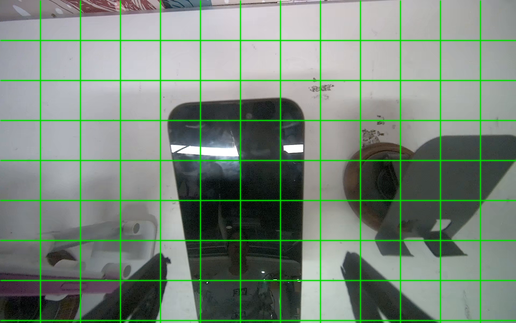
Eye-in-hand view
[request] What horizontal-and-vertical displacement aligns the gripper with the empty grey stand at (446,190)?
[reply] right by 14.2 centimeters, up by 0.8 centimeters
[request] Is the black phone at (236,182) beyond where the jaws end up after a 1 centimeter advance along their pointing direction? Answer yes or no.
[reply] yes
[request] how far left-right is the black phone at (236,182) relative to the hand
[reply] left by 1.0 centimeters
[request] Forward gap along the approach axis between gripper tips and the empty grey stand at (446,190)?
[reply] 4.6 centimeters
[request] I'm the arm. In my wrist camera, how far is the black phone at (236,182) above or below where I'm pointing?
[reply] up by 3.1 centimeters
